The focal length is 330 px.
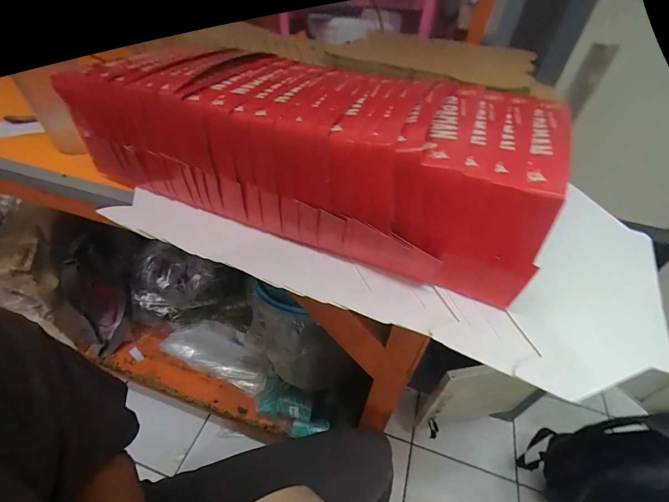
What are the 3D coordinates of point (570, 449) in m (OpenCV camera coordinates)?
(0.541, 0.455, 0.764)

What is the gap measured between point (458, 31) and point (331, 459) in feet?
2.413

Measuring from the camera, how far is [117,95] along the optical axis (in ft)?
1.018

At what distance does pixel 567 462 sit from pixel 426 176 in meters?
0.875

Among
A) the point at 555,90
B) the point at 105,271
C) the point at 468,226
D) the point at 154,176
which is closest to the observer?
the point at 468,226

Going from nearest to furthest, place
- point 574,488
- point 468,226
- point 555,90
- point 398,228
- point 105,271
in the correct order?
1. point 468,226
2. point 398,228
3. point 555,90
4. point 574,488
5. point 105,271

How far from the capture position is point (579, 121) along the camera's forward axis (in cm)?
46.6

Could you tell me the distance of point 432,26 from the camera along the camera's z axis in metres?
0.569

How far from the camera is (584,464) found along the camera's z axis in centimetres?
72.2

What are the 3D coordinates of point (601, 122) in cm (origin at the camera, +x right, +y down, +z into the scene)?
(38.0, -18.2, 47.4)

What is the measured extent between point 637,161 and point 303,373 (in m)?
0.695

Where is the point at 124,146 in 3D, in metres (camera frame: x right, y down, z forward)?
(-0.224, -0.112, 0.356)

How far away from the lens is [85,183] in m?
0.424

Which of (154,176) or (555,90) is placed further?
(555,90)

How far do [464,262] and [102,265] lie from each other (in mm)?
933

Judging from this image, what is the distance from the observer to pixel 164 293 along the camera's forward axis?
85.9cm

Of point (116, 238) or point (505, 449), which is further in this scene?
point (505, 449)

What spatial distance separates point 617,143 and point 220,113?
0.571 metres

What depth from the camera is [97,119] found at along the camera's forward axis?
0.342m

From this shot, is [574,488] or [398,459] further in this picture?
[398,459]

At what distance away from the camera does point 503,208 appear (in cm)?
22.7

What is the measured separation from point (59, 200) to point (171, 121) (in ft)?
0.850

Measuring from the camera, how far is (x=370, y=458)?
0.503 meters
